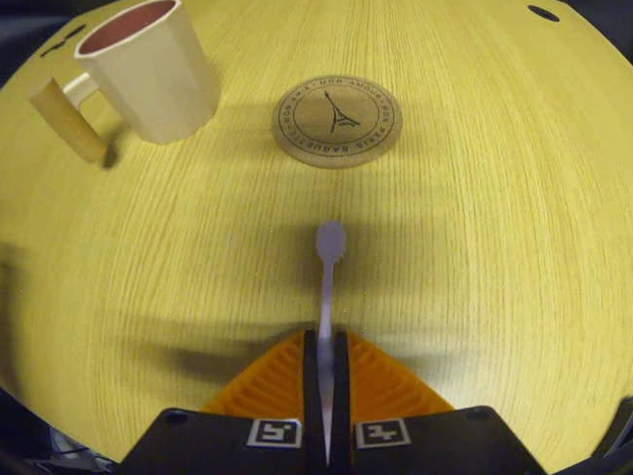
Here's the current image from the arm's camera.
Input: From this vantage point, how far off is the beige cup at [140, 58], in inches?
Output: 5.9 inches, roughly.
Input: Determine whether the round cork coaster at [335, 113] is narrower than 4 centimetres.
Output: No
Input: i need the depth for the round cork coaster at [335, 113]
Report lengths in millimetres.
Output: 222 millimetres or so.
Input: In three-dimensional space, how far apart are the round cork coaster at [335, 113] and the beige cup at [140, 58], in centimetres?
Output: Approximately 14.2 centimetres.
